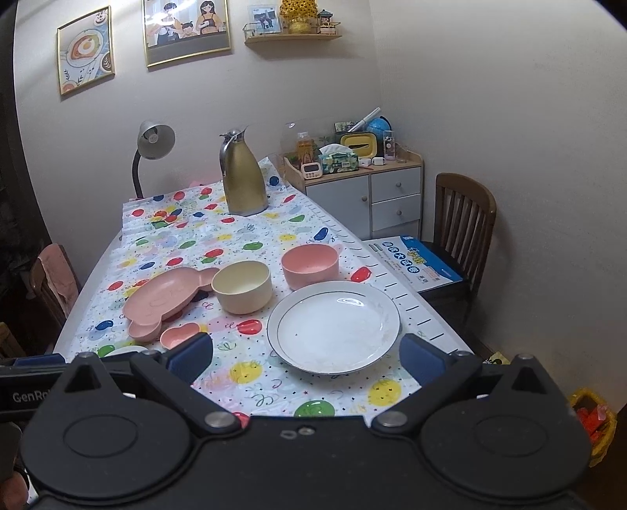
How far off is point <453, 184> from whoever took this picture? Approx. 106.8 centimeters.
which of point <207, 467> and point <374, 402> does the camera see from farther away Point <374, 402>.
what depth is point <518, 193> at Approx. 79.5 centimeters.
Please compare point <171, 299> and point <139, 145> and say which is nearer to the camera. Point <171, 299>.
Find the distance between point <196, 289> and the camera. Approx. 55.6 centimeters.
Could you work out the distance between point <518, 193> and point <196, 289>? Approx. 102.7 centimeters.
